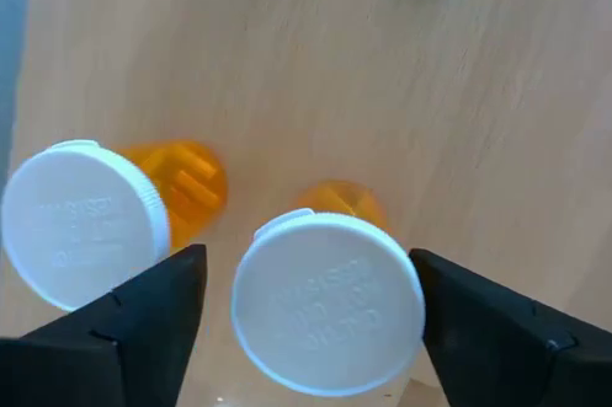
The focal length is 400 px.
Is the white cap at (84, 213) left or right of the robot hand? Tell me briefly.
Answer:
To reach the white cap at (84, 213), the hand has to go left.
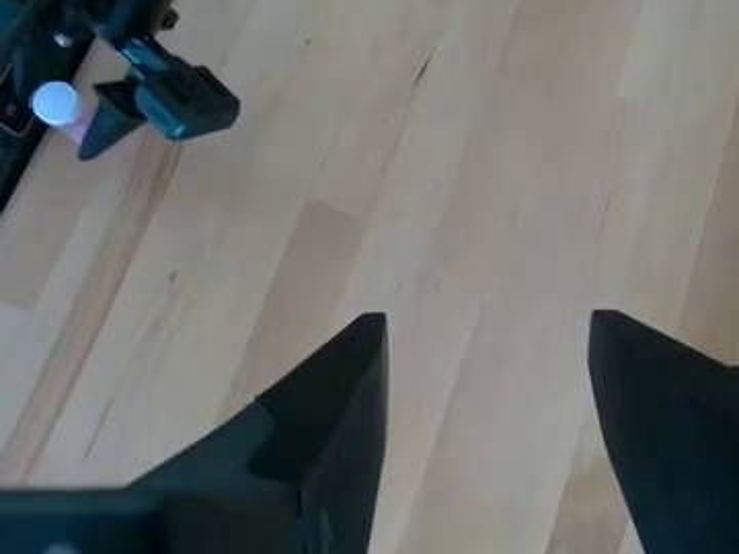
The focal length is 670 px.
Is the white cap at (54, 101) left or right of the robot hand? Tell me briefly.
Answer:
To reach the white cap at (54, 101), the hand has to go left.
